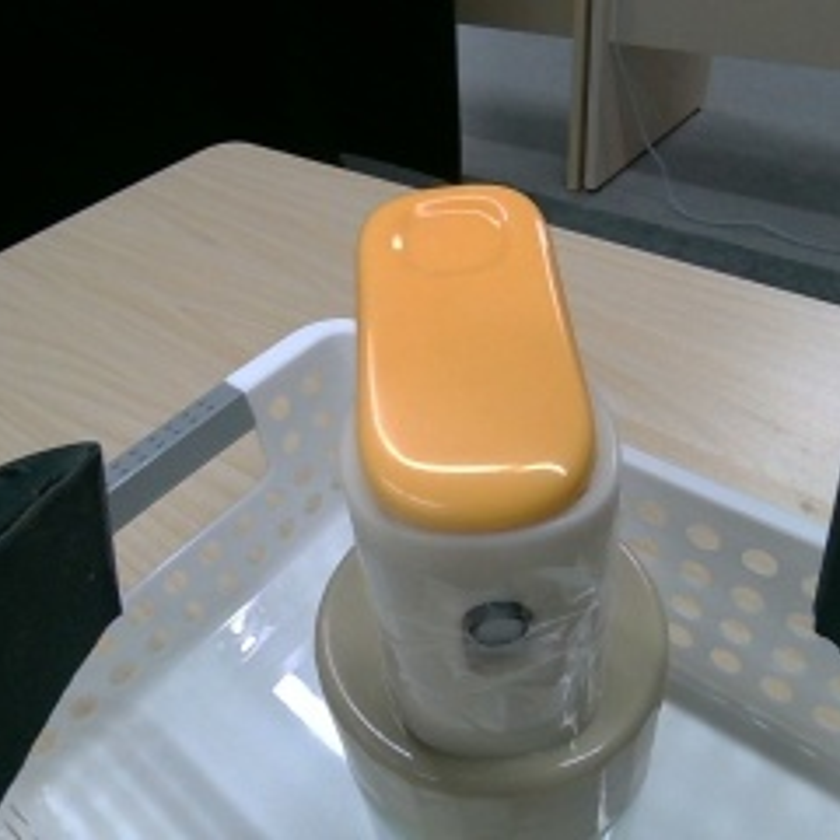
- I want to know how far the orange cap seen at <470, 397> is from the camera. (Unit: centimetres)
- The camera is 8.5 cm from the orange cap seen at <470, 397>.
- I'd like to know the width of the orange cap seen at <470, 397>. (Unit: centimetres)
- It measures about 2.6 cm.
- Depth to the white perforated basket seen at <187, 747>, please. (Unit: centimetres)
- It's about 23.1 cm away.
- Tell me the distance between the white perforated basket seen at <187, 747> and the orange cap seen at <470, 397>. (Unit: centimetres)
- Around 19.1 cm.
